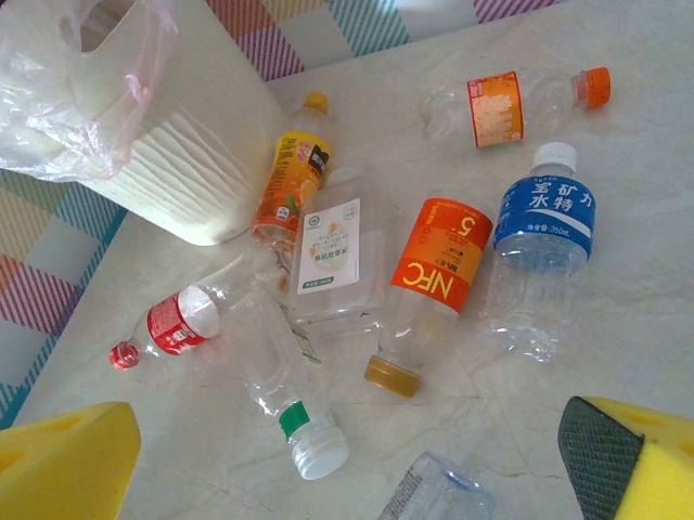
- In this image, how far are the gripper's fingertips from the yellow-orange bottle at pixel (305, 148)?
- About 0.407 m.
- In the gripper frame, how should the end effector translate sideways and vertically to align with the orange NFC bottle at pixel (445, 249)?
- Move 0.073 m right and 0.058 m down.
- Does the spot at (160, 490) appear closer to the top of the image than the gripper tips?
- No.
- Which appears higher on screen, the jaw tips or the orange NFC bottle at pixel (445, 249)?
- The orange NFC bottle at pixel (445, 249) is higher in the image.
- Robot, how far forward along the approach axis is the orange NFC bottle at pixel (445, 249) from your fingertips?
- 0.216 m.
